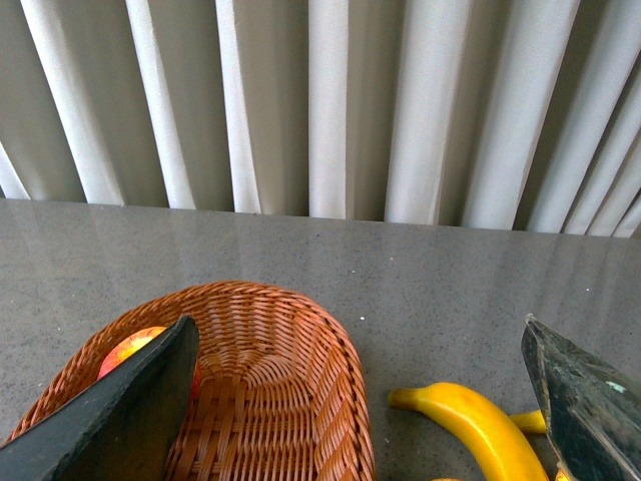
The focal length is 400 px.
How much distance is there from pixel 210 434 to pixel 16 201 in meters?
0.691

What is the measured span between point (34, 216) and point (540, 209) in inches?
34.09

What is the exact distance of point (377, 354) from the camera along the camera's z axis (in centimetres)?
42.0

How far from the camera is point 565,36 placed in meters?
0.483

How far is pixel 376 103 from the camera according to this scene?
599 mm

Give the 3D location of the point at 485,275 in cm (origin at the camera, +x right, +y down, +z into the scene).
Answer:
(22.8, 4.0, 54.8)

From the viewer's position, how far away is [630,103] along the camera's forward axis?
523mm

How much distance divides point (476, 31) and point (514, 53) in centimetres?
5.8

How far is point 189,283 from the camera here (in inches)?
20.77

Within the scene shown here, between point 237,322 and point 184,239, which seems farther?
point 184,239

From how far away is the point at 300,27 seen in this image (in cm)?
56.7

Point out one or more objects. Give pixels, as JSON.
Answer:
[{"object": "sorted apple", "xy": [128, 352]}]

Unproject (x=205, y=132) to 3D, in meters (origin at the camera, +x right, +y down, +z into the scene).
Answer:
(-0.188, -0.186, 0.659)

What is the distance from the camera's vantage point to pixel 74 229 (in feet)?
2.145

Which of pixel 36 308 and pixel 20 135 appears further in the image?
pixel 20 135

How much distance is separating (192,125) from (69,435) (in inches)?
25.01

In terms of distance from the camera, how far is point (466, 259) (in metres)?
0.583

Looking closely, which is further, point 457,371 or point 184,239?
point 184,239
